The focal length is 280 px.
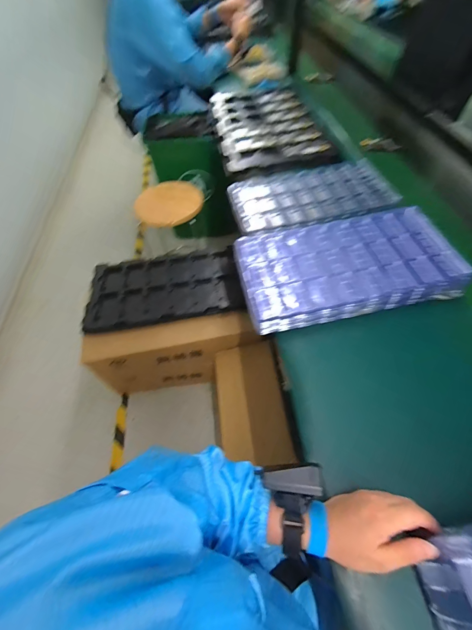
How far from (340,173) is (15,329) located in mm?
1553

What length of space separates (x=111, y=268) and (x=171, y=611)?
3.643ft

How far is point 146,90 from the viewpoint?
1.380 meters

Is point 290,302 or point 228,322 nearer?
point 290,302

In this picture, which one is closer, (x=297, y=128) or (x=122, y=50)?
(x=297, y=128)

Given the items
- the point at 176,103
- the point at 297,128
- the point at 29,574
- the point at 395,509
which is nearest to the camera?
the point at 29,574

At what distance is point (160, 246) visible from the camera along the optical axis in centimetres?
165.1

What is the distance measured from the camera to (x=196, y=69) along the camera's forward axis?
133.9 cm

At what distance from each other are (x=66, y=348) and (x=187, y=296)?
0.831m

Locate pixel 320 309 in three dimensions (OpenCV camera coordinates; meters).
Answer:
(0.146, -0.010, 0.492)

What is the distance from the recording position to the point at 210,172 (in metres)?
1.424

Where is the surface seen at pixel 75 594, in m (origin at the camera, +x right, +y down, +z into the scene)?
(-0.078, 0.135, 0.137)

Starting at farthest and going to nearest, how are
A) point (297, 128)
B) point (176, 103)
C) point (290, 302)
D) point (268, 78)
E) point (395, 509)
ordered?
point (176, 103), point (268, 78), point (297, 128), point (290, 302), point (395, 509)

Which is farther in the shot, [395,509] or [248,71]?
[248,71]

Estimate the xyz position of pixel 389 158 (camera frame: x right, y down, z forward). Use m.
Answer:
(0.439, -0.448, 0.815)

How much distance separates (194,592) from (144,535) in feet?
0.156

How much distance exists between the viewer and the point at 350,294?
50.7cm

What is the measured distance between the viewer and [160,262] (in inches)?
44.66

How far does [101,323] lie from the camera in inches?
37.28

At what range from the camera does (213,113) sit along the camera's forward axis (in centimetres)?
114.6

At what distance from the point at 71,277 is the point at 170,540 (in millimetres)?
1597

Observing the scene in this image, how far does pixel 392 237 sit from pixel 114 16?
1.505m

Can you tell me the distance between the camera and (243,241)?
0.587 metres
